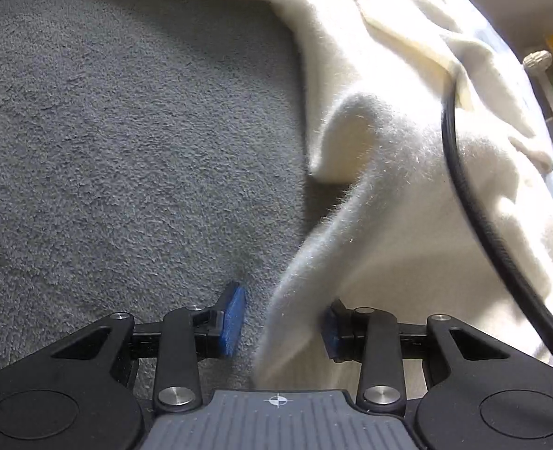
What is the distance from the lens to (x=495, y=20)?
1319mm

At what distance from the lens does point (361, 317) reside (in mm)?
104

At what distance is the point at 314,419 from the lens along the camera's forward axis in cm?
5.9

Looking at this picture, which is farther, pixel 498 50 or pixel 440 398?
pixel 498 50

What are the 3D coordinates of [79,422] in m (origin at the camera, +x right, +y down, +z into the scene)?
(-0.038, 0.038, 0.052)

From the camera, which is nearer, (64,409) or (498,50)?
(64,409)

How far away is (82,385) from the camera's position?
6.2 cm

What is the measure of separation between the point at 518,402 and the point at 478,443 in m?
0.017

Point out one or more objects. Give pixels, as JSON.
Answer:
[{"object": "black cable", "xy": [482, 225]}, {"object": "grey fleece blanket", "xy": [69, 117]}, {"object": "cream fuzzy garment", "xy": [371, 47]}]

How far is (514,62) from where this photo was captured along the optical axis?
746 millimetres

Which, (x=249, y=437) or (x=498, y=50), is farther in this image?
(x=498, y=50)

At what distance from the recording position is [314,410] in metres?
0.062

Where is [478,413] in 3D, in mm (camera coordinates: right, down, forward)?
(40, 38, 54)

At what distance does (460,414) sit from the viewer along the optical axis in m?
0.054

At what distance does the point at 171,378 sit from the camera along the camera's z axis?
2.76 inches

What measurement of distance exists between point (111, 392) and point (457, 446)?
0.226 ft

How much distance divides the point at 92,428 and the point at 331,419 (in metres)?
0.046
